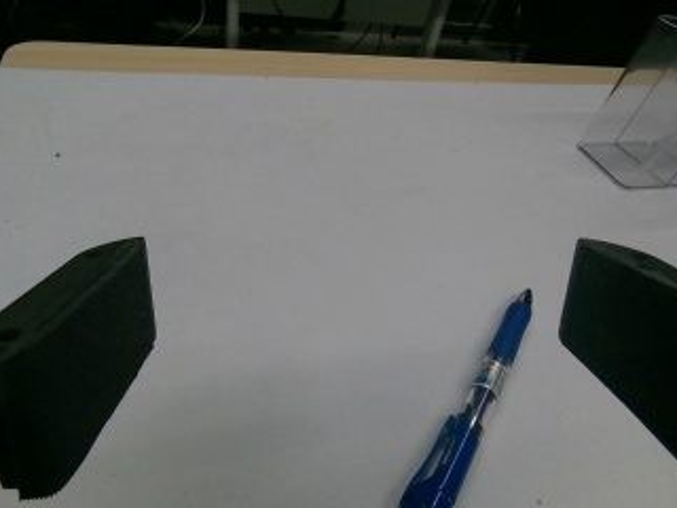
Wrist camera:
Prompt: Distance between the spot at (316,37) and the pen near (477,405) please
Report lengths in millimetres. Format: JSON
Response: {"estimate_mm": 2097}

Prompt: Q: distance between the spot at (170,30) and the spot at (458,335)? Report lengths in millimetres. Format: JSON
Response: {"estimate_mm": 1901}

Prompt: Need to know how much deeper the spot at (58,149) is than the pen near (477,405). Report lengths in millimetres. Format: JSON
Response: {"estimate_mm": 77}

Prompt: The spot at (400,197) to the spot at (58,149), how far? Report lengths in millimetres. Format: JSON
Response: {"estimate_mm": 206}

